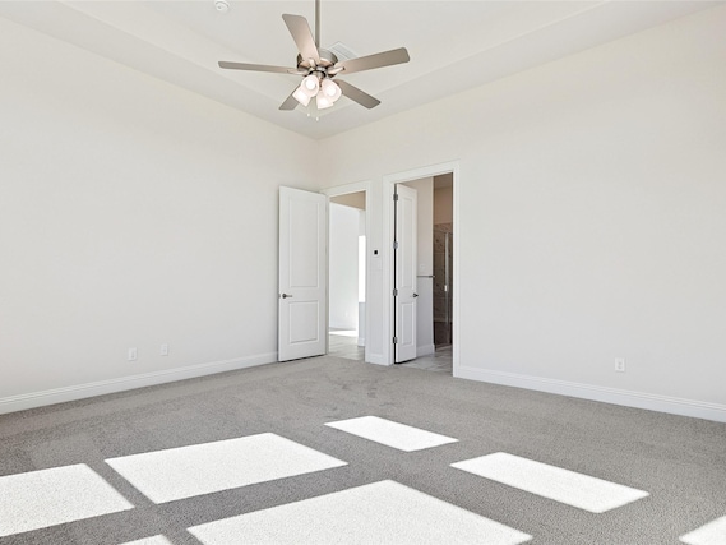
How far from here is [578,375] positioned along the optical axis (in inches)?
143

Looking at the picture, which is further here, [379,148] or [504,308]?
[379,148]

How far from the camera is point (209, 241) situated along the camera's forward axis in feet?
14.9

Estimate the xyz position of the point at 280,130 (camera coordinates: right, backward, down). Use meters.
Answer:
(-1.14, -5.35, -1.95)

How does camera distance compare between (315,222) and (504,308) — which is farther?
(315,222)

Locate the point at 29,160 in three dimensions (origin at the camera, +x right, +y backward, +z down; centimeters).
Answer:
(-279, -324, -94)

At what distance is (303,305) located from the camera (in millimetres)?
5471

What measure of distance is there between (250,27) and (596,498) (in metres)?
4.41

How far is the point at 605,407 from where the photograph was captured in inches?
131

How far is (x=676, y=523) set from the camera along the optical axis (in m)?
1.72

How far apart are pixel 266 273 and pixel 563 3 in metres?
4.14

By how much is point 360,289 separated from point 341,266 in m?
2.12

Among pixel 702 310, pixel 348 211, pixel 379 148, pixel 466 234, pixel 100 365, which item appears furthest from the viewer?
pixel 348 211

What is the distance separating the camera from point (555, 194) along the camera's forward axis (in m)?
3.79

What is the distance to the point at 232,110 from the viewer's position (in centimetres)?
477

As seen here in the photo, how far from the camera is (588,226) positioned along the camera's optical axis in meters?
3.60

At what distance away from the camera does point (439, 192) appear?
25.0 feet

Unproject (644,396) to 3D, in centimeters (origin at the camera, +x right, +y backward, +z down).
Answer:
(236, -329, 103)

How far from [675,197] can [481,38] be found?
2.16 metres

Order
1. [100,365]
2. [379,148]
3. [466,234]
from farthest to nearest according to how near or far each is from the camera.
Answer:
[379,148], [466,234], [100,365]

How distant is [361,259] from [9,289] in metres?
5.71

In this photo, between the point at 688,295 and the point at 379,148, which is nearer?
the point at 688,295

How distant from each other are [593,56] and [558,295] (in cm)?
220
